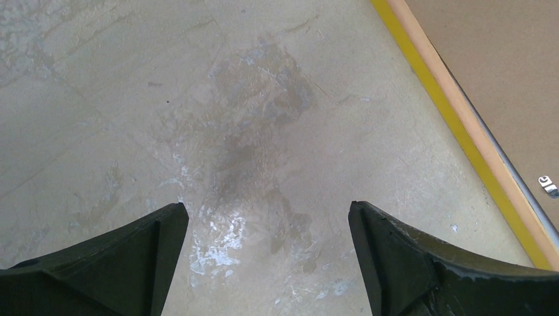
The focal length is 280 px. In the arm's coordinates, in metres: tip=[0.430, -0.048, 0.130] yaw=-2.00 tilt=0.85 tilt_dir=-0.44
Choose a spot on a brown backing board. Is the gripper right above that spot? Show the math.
Brown backing board: pixel (494, 37)
Going straight down, the gripper lands at: (273, 190)
Gap right in the image: about 0.210 m
Gap up in the image: about 0.145 m
Image right, in the arm's axes = (cos(yaw), sin(yaw)) = (cos(-2.00), sin(-2.00)) = (-0.416, -0.909)
Image up, in the arm's axes = (-sin(yaw), cos(yaw)) = (0.909, -0.416)
Move = gap right * image right + gap up * image up = 0.210 * (-0.416, -0.909) + 0.145 * (0.909, -0.416) = (0.044, -0.251) m
Target = tip + move = (0.430, -0.048) + (0.044, -0.251) = (0.474, -0.299) m
Distance to move = sqrt(0.044^2 + (-0.251)^2) = 0.255 m
Lined up (within 0.02 m)? 0.255 >= 0.02, so no
